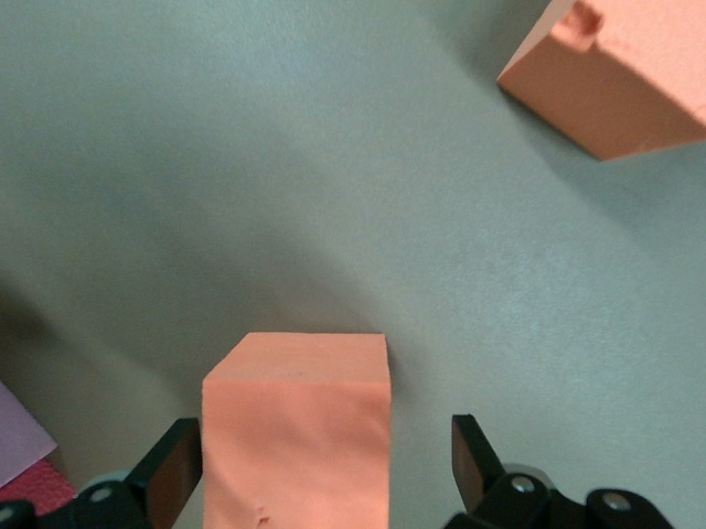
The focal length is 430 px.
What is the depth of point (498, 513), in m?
0.093
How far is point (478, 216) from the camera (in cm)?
18.6
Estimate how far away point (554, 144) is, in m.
0.183
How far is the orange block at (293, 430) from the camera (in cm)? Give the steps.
True span ≈ 5.8 cm
Opposite edges: (203, 430), (389, 430)
Apparent span = 389 − 203 = 186 px
Depth = focal length × true span / apparent span = 430 × 5.8 / 186 = 13.4 cm
